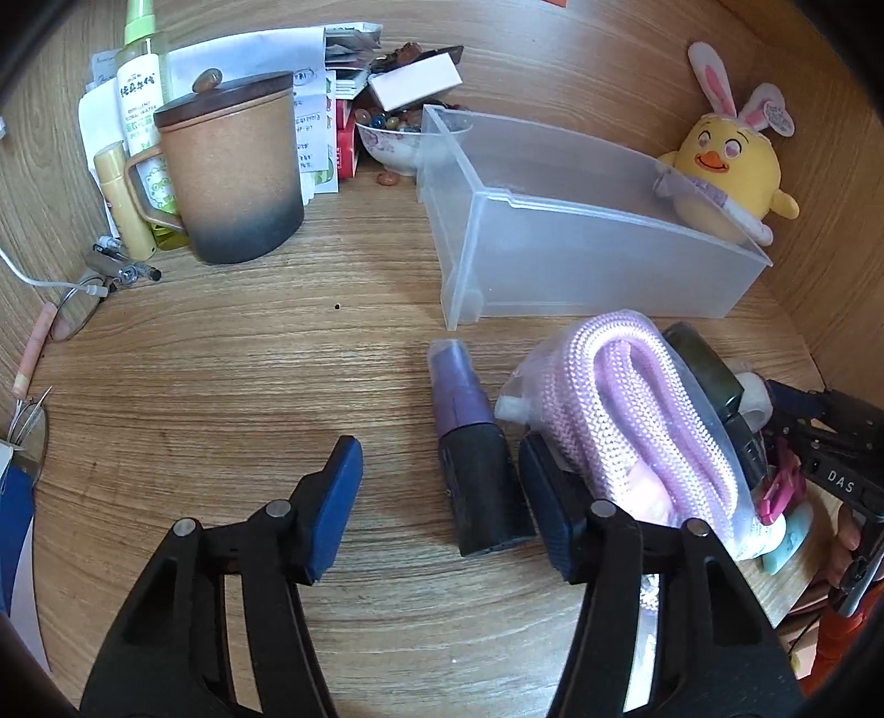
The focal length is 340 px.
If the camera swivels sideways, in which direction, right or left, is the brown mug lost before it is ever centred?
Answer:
right
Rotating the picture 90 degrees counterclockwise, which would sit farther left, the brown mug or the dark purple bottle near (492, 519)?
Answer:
the brown mug
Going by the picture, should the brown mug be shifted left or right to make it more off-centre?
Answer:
left
